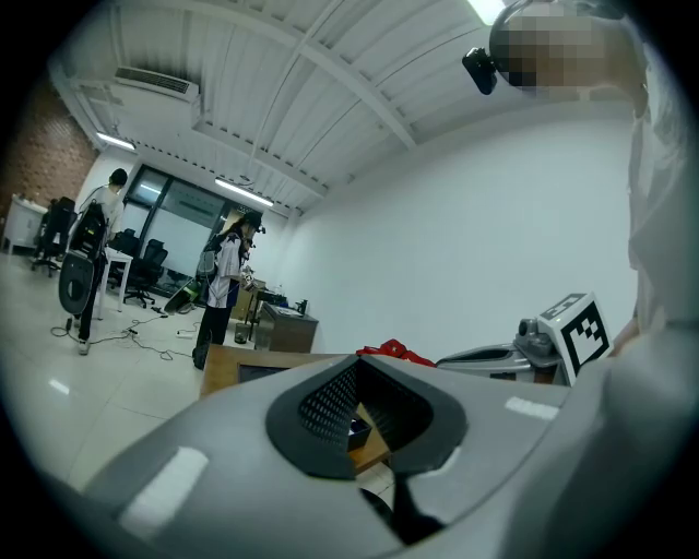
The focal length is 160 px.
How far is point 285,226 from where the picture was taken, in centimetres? 375.8cm.
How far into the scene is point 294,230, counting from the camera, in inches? 135.8in.
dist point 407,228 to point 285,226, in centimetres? 336.0cm.
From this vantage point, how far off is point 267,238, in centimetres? 353.5cm.
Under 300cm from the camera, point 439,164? Yep.
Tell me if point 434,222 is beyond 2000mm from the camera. Nope.
